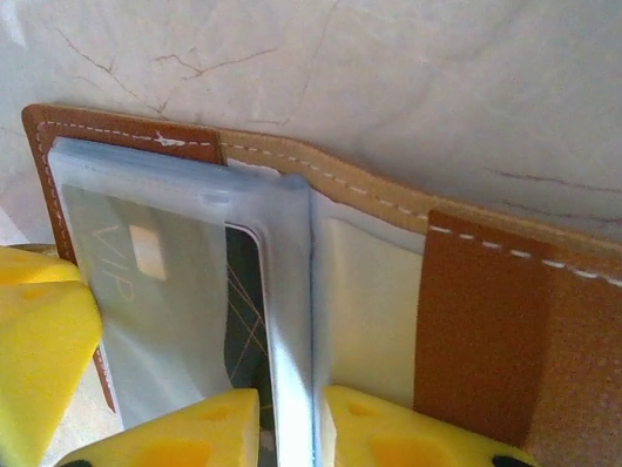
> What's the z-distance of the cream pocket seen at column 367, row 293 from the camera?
Roughly 7.4 cm
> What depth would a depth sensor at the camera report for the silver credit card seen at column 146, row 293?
Roughly 9.7 cm
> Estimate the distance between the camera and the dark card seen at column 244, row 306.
Roughly 8.1 cm
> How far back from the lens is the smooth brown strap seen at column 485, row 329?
Roughly 6.6 cm
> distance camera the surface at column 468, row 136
Roughly 6.5 cm
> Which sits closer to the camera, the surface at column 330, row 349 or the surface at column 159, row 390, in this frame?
The surface at column 330, row 349
